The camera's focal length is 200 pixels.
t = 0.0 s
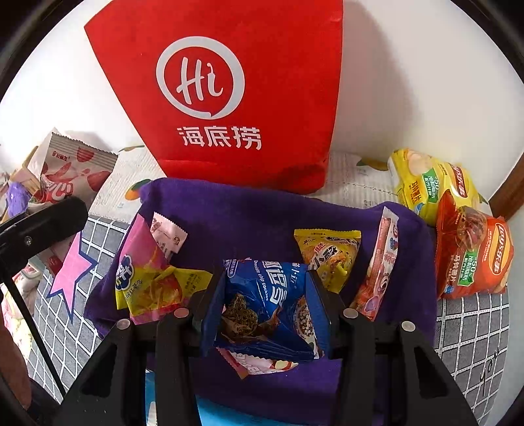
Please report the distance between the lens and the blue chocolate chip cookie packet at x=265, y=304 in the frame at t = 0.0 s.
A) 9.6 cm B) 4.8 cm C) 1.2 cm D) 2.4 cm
A

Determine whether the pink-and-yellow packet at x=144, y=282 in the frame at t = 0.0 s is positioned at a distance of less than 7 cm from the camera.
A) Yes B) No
B

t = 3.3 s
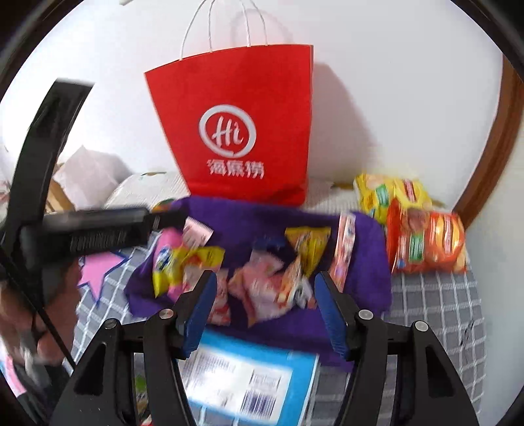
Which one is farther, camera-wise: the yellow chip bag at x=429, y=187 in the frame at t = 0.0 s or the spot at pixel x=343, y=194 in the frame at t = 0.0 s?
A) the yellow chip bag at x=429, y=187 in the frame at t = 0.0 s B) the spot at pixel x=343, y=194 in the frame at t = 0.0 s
B

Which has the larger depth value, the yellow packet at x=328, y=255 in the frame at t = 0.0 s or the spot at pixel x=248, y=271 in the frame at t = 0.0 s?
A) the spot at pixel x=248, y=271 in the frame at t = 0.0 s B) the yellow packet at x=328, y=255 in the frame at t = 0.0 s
B

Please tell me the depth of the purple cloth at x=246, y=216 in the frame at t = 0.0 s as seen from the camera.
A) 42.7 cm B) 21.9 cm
B

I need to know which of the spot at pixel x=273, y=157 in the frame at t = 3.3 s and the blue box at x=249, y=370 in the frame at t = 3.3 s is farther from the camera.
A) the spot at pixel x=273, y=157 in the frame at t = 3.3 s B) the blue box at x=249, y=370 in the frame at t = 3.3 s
A

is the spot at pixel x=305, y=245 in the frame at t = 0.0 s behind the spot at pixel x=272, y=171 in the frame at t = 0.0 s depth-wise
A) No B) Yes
A

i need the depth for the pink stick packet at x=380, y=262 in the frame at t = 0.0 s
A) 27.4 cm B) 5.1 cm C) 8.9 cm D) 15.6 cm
D

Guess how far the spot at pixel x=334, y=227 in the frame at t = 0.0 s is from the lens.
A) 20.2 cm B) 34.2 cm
A

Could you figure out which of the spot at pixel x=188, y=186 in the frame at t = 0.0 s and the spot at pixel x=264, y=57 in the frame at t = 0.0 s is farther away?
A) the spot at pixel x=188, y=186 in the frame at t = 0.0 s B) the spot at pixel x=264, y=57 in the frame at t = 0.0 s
A

